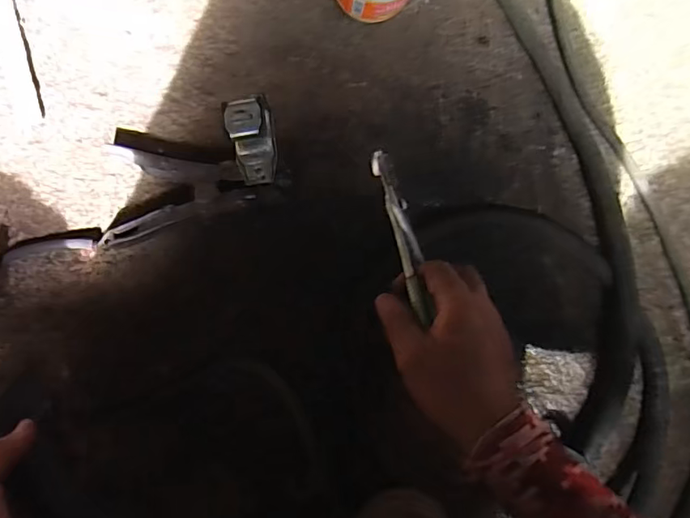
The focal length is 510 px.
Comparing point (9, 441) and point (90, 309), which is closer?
point (9, 441)

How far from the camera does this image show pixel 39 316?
0.452 meters

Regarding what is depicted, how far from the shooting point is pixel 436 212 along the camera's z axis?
524mm

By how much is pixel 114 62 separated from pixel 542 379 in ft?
1.709

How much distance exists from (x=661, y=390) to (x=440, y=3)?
1.414ft

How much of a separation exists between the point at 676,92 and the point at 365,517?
51.6 centimetres

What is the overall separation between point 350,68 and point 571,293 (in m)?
0.310

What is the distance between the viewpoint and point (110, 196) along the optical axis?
47.2cm

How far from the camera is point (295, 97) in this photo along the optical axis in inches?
20.04

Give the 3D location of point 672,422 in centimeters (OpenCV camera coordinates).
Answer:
(30.8, 15.6, 53.2)

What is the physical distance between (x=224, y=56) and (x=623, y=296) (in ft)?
1.457

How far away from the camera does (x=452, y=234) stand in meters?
0.527

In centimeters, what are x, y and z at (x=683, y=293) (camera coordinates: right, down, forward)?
(32.8, 3.3, 55.1)

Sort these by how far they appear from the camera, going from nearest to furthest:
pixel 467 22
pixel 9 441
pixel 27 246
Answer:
pixel 9 441, pixel 27 246, pixel 467 22

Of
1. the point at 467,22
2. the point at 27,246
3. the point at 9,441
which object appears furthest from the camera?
the point at 467,22

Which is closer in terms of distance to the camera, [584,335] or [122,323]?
[122,323]

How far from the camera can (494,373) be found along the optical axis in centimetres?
35.0

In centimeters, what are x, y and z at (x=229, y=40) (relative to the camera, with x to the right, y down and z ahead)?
(-11.6, -21.6, 49.7)

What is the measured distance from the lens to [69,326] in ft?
1.490

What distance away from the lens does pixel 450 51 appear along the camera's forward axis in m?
0.531

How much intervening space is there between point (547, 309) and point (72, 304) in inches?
18.16

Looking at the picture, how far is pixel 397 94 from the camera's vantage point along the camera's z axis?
52.0cm

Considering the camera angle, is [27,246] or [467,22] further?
[467,22]
